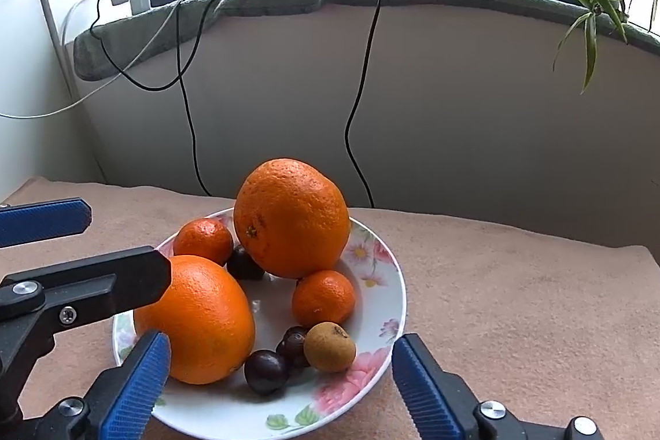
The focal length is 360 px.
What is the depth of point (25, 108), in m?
0.448
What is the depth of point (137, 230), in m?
0.328
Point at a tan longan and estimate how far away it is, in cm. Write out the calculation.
Location: (330, 347)
Endpoints: (303, 347), (356, 347)
Size in the image = 356 − 303 = 53 px
Real size ≈ 2.7 cm
Depth = focal length × real size ÷ size in the image = 360 × 2.7 ÷ 53 = 18.3 cm
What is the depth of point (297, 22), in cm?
33.8
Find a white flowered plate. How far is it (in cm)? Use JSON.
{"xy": [253, 433], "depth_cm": 14.8}
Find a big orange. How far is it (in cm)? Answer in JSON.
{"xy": [292, 220], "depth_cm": 19.4}
